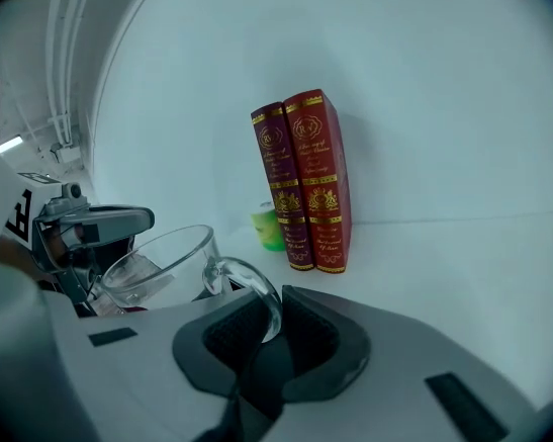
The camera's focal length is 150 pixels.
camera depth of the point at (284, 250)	35 cm
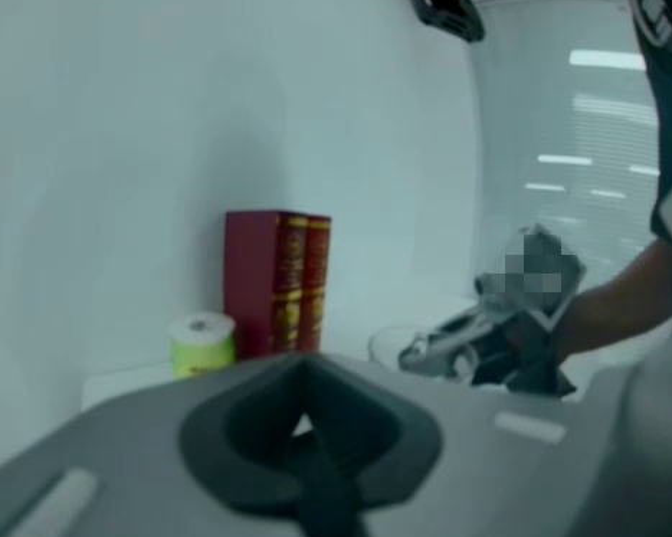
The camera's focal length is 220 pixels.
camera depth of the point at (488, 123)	78 cm
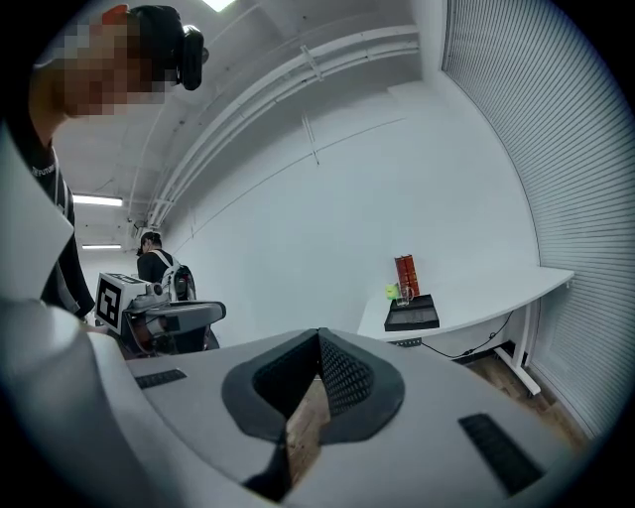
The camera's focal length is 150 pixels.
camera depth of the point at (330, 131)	118 cm
